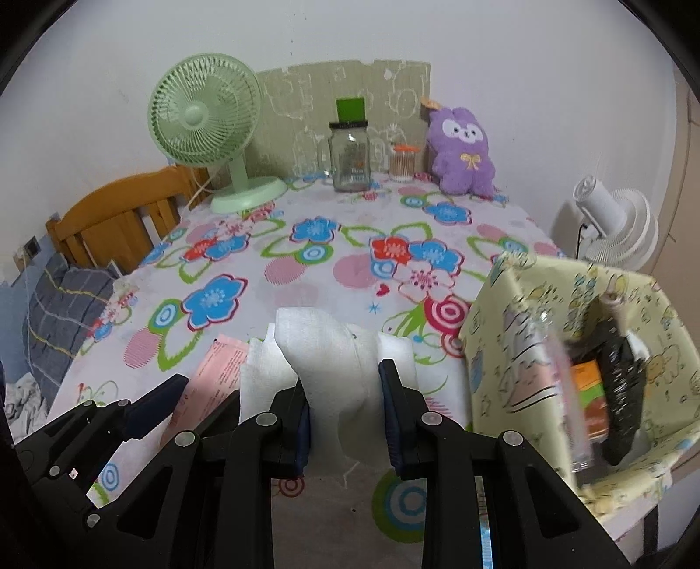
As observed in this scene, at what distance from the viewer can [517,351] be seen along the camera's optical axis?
0.11 m

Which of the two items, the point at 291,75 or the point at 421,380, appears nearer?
the point at 421,380

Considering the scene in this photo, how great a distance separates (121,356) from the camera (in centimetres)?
22.8

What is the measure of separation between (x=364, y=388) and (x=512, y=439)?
0.205 ft

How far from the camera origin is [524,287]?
0.513ft

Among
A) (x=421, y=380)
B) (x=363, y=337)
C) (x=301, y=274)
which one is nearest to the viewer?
(x=363, y=337)

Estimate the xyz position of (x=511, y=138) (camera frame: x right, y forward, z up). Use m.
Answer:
(0.409, 0.494, 0.407)

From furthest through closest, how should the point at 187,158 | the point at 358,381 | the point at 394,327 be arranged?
the point at 187,158 > the point at 394,327 > the point at 358,381

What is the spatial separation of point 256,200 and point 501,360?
50.0 centimetres

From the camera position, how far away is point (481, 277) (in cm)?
28.6

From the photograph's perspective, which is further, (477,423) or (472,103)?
(472,103)

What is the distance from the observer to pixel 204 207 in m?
0.53

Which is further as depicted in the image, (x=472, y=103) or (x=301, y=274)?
(x=472, y=103)

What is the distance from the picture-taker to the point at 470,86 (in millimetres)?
425

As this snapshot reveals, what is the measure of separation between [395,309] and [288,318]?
166 mm

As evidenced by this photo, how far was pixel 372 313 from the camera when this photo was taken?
10.14 inches

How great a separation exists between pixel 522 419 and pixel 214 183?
76.0cm

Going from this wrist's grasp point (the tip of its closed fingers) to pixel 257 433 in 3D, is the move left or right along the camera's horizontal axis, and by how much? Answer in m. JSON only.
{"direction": "left", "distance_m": 0.029}

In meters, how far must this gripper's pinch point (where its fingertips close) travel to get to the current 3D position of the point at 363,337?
0.02

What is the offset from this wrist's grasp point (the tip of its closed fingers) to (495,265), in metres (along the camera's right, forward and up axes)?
(0.092, 0.022, 0.059)

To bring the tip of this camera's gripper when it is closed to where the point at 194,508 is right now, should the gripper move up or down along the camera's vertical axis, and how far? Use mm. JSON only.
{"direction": "down", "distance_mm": 18}

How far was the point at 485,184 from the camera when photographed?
45.5 cm

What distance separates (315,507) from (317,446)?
86 mm

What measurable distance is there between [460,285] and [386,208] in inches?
8.40

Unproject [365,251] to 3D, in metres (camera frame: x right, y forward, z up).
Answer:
(0.021, 0.337, 0.062)

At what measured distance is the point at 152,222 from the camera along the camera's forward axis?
66.7cm

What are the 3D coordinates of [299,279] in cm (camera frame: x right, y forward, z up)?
(-5.6, 30.4, 2.4)
